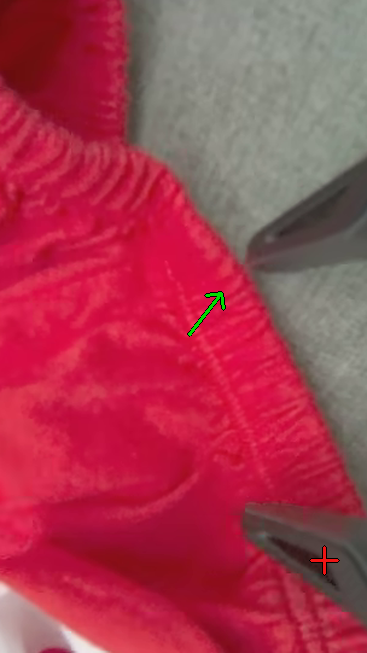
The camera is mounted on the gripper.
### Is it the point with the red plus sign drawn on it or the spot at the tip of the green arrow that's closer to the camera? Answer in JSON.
{"result": "point with the red plus sign drawn on it"}

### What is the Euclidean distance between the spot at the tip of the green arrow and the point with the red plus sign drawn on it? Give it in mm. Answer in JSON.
{"result_mm": 50}

